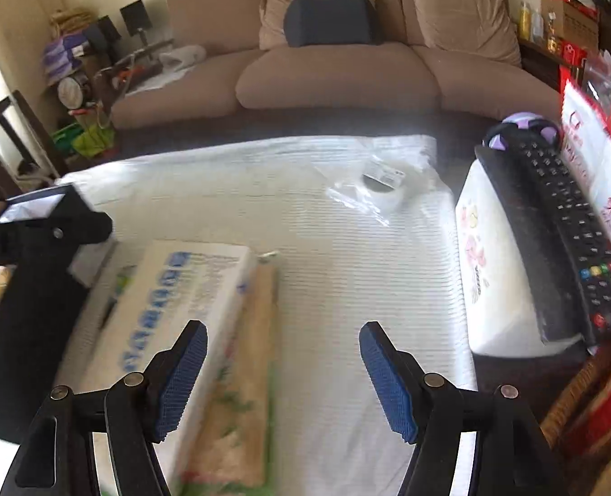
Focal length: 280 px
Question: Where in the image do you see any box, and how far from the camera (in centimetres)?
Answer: (171, 311), 21.7 centimetres

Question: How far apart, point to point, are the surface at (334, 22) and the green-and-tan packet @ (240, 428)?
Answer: 118.5 centimetres

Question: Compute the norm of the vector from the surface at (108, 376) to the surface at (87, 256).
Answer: 17.0 centimetres

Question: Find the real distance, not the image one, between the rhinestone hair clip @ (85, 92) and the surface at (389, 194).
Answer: Rhinestone hair clip not found

